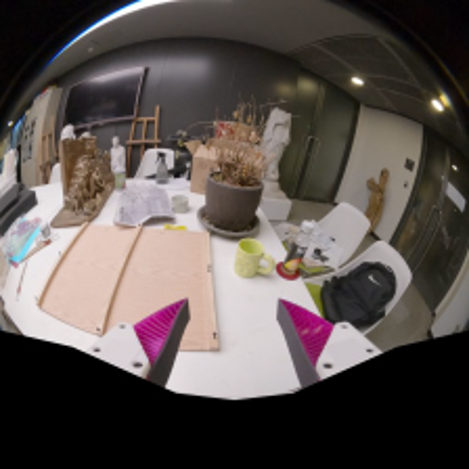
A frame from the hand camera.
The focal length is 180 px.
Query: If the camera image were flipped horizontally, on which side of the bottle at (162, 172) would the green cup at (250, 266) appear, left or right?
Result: left
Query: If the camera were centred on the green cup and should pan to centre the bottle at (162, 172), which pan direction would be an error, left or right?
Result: right
